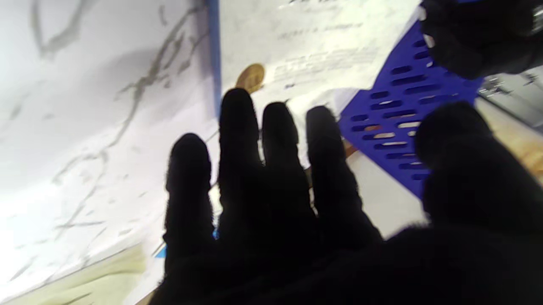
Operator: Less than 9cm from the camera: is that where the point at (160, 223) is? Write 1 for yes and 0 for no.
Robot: 0
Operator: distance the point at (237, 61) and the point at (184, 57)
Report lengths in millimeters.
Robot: Roughly 36mm.
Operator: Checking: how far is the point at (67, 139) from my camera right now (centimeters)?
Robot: Roughly 10.4cm.
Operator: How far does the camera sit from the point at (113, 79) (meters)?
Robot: Roughly 0.101m.
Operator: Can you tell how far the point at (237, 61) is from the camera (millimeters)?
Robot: Roughly 146mm.
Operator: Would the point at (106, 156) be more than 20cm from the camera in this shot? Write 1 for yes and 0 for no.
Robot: 0
